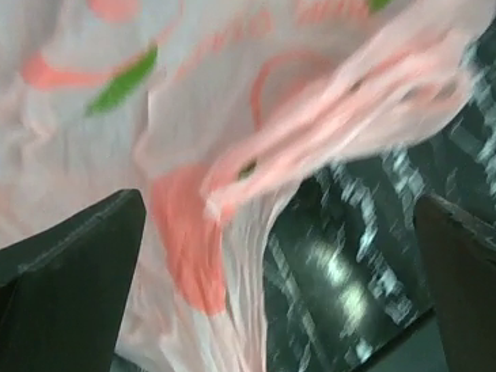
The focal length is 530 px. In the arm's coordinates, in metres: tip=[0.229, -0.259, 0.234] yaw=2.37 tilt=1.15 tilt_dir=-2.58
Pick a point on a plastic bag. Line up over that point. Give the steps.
Plastic bag: at (137, 45)
Going straight down, the gripper lands at: (181, 225)
Error right in the picture ≈ -0.021 m
Error up in the picture ≈ 0.083 m
Picture right, in the arm's axes = (cos(yaw), sin(yaw)) = (cos(2.37), sin(2.37)) = (-0.717, 0.697)
Picture up, in the arm's axes = (-sin(yaw), cos(yaw)) = (-0.697, -0.717)
Move = error right · picture right + error up · picture up = -0.021 · (-0.717, 0.697) + 0.083 · (-0.697, -0.717) = (-0.043, -0.074) m
Goal = tip + move = (0.229, -0.259) + (-0.043, -0.074) = (0.186, -0.333) m
Length of the move = √((-0.043)² + (-0.074)²) = 0.086 m
Lined up before moving (within 0.02 m)? 0.086 ≥ 0.02, so no
